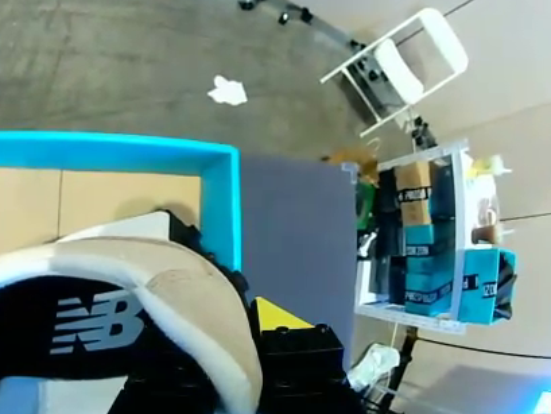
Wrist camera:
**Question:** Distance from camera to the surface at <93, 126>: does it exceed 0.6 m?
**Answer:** yes

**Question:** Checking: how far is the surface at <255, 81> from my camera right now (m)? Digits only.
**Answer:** 1.40

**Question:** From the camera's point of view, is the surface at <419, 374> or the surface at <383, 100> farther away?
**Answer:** surface at <383, 100>

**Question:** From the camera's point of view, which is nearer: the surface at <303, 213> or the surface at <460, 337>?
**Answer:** surface at <303, 213>

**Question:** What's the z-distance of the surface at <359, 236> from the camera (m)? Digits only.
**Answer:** 1.39

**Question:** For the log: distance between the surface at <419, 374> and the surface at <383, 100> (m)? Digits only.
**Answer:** 1.98

